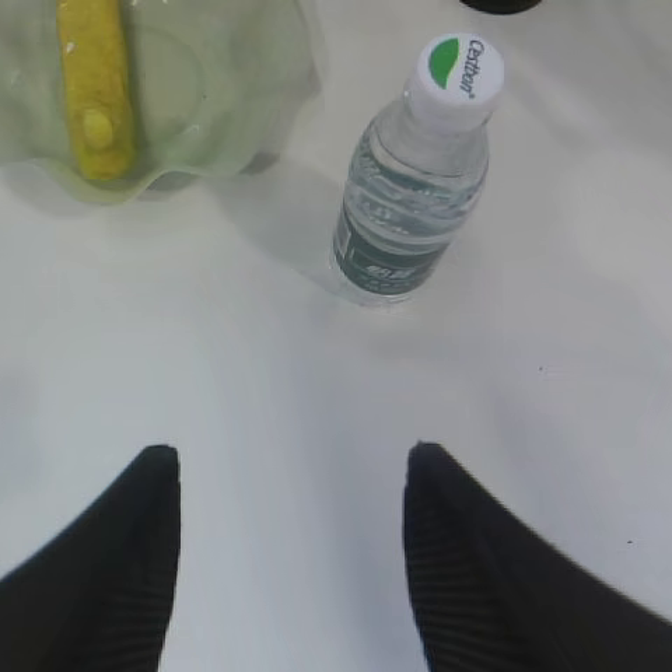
**In this camera frame, is the bottle located at (417, 168) above or below where the gripper is pointing, i.e. should it move up or down?**
Up

**What side-to-side motion aligns the claw with the bottle located at (417, 168), in m?**
0.051m right

**What depth does the camera see the bottle located at (417, 168) at, in m?**
Approx. 0.273m

